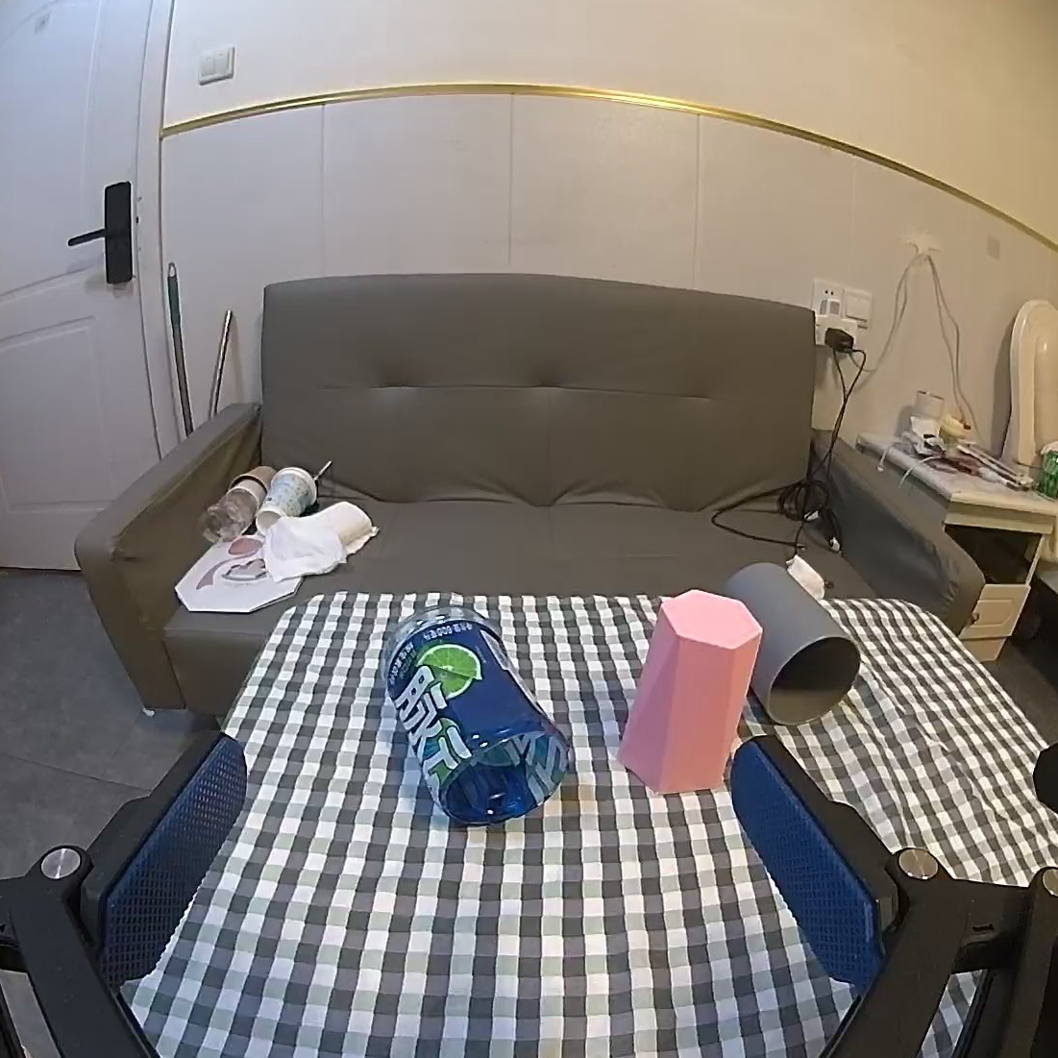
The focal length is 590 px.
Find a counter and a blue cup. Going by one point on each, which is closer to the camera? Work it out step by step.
Counter: at (509, 969), depth ≈ 20.4 cm
Blue cup: at (475, 719), depth ≈ 25.6 cm
Depths: 20.4 < 25.6
Closer: counter
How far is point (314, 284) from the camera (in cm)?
104.6
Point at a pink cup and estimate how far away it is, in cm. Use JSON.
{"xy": [688, 691], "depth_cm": 26.6}
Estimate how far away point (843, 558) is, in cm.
97.4
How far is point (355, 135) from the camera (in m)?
0.95
